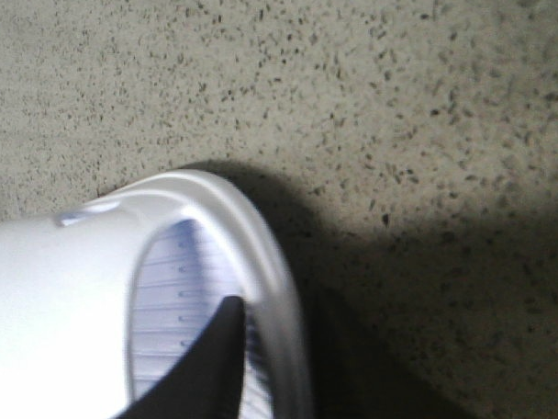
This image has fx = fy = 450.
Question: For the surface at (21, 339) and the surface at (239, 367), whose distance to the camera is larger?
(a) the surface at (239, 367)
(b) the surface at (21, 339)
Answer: b

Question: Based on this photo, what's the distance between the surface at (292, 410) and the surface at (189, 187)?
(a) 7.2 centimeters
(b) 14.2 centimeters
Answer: a

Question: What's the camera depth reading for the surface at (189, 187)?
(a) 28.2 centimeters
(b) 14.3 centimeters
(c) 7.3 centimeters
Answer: b

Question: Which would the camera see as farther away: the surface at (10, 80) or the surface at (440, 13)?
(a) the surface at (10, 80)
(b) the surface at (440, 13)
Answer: a

